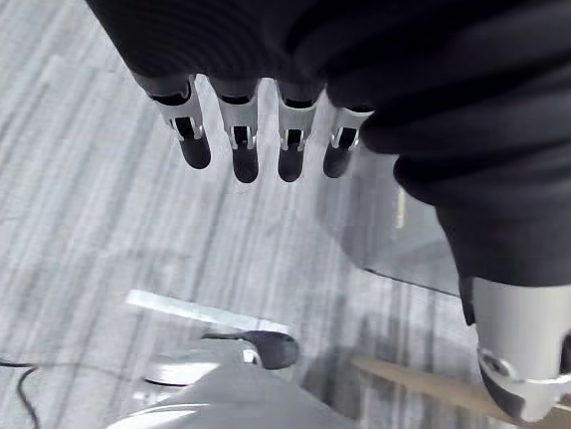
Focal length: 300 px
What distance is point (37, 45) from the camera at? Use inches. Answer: roughly 27.6 inches
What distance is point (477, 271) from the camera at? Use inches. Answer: roughly 2.5 inches
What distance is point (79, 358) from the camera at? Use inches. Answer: roughly 20.5 inches
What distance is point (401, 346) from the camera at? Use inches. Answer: roughly 23.1 inches
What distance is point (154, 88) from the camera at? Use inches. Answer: roughly 4.4 inches
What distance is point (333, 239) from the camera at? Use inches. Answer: roughly 25.2 inches
